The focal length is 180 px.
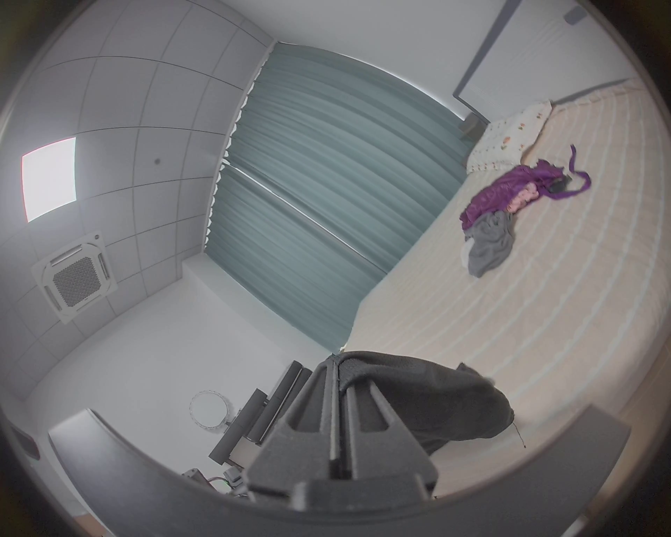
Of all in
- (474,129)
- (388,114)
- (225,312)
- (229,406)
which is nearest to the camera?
(474,129)

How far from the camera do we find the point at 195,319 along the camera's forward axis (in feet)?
7.572

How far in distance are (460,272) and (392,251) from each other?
1228mm

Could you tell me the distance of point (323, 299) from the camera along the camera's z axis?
7.770 feet

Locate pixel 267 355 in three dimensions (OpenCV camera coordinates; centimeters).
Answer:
(-102.6, 132.1, 251.6)

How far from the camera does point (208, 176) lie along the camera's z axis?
1979 mm

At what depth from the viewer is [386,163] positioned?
1.507 metres

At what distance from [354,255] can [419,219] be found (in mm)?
780

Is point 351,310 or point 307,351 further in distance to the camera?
point 307,351

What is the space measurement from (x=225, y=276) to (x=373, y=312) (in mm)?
2556

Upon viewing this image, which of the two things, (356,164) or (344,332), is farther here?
(344,332)

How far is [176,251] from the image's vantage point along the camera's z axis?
2199mm

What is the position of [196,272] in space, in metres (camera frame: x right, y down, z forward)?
(-2.229, 0.064, 2.480)

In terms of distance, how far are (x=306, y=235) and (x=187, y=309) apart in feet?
7.378

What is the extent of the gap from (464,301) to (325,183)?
5.465ft

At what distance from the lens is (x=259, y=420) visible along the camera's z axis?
5.281 ft

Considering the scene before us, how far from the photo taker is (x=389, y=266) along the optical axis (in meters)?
1.913

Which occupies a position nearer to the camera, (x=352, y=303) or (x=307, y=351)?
(x=352, y=303)

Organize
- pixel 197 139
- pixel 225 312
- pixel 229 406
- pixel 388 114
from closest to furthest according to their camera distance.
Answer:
1. pixel 388 114
2. pixel 197 139
3. pixel 229 406
4. pixel 225 312

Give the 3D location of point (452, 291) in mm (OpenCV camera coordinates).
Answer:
(444, 85, 611)

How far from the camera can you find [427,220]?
1.598m

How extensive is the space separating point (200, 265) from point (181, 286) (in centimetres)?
51.6

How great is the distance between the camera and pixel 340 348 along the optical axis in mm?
2646
